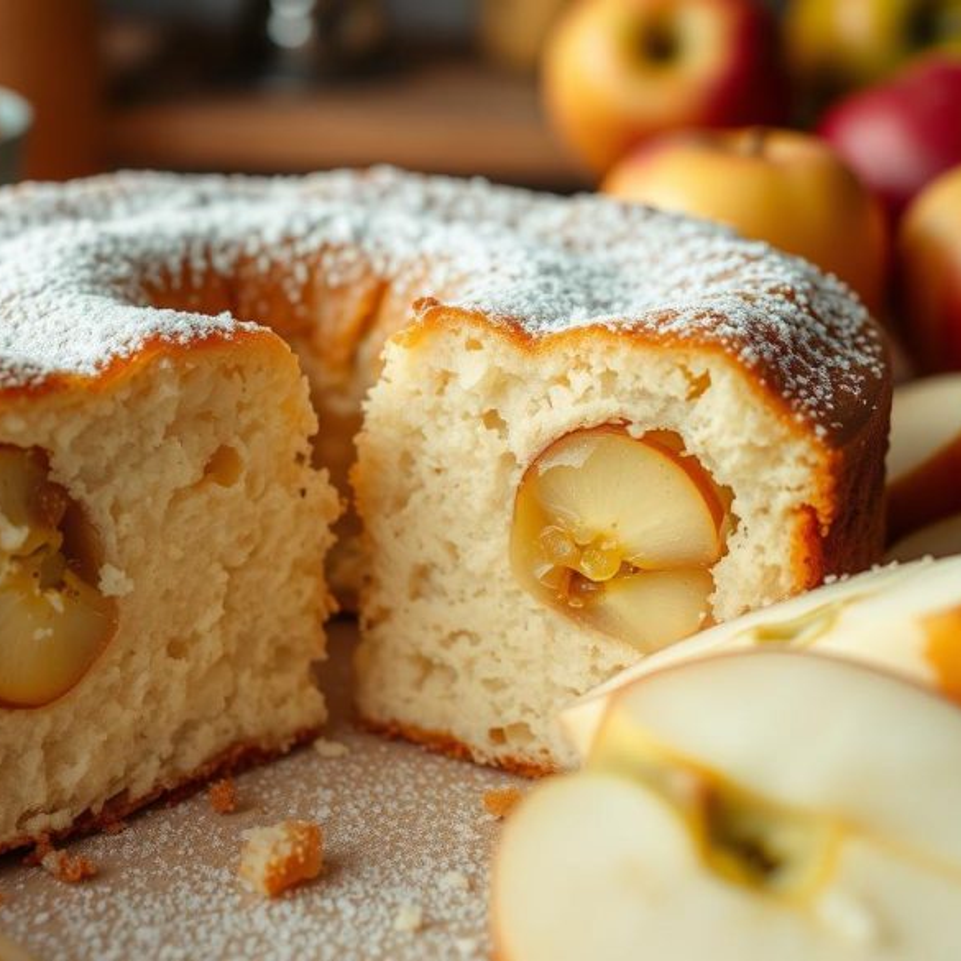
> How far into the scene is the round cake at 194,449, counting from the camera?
Maybe 49.2 cm.
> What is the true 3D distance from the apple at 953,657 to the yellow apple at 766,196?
My estimate is 26.6 cm.
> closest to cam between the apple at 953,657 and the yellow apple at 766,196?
Closer: the apple
